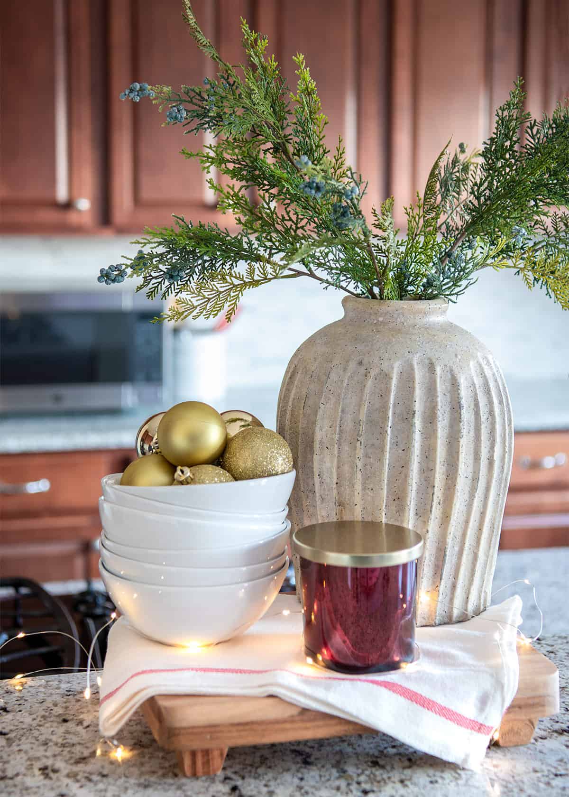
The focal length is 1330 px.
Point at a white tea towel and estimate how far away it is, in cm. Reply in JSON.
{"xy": [376, 700], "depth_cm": 99.6}
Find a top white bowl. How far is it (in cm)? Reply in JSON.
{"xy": [213, 494], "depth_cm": 102.8}
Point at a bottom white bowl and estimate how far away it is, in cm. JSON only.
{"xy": [193, 608], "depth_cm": 104.1}
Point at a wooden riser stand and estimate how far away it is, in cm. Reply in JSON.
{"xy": [292, 722], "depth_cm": 99.3}
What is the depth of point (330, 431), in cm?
110.7
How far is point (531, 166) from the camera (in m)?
1.11
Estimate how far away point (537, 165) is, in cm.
110.6
